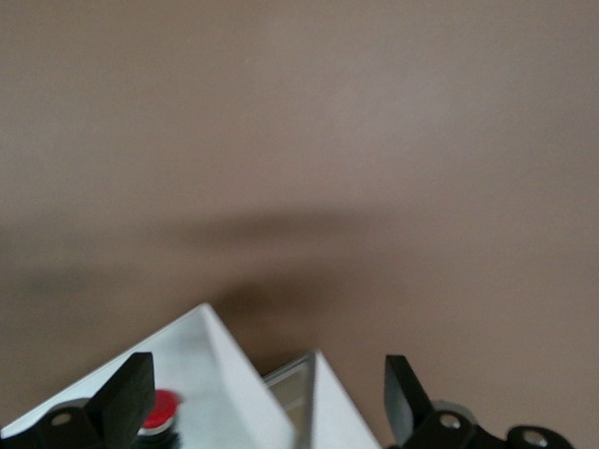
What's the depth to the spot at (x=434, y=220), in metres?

0.435 m

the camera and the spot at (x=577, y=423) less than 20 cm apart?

no

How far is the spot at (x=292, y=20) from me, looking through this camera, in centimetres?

40.9 cm

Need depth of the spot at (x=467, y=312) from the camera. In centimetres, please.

44.9 cm

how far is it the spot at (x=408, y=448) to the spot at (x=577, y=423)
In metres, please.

0.511 m

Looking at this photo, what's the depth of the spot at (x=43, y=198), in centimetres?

46.1 cm

